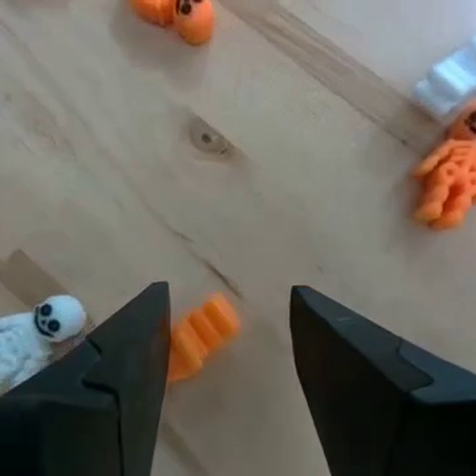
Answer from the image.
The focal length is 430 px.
Input: Would the orange skeleton survive a crop that discards the right half of the image?
Output: no
Input: Moving the orange skeleton away from the photo's centre by pushing: which side is the pusher on, right or left?
Output: left
